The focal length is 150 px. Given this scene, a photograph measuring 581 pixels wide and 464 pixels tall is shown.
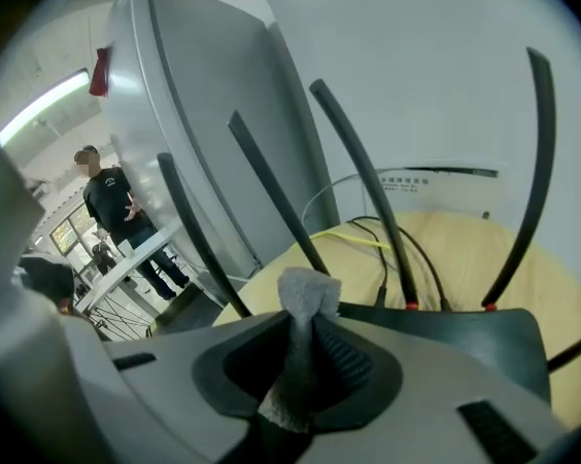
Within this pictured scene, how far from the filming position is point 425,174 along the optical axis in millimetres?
246

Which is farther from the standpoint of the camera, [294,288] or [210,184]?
[210,184]

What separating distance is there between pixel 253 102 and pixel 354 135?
42.5cm

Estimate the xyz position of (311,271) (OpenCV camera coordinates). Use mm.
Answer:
(17, 32, 123)

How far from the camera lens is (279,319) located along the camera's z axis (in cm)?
9.5

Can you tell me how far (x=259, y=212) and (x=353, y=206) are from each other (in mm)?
269

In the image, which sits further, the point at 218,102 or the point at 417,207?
the point at 417,207

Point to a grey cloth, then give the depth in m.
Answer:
[305,294], 0.105 m

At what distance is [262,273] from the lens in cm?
29.6

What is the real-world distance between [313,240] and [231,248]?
17.2 centimetres

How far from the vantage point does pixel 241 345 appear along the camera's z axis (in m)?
0.06

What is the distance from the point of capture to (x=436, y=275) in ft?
0.47

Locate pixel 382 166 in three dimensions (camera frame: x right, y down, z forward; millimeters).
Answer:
(214, -156, 312)

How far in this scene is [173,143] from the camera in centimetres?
20.3

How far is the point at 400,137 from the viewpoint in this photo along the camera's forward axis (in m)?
0.25

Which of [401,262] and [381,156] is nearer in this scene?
[401,262]

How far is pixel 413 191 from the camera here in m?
0.28

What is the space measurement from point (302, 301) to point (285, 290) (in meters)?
0.02
